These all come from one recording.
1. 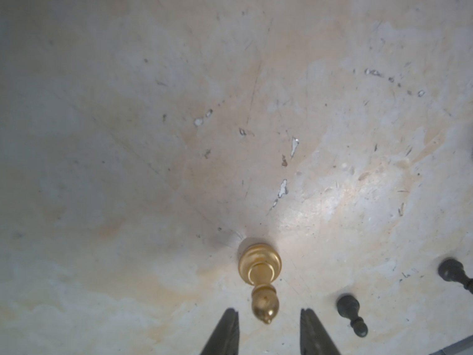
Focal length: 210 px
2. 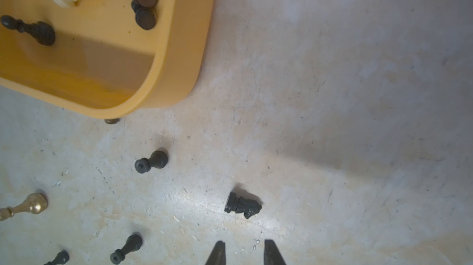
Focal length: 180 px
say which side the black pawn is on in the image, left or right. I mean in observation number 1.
Right
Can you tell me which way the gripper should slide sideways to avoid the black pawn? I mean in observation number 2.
Right
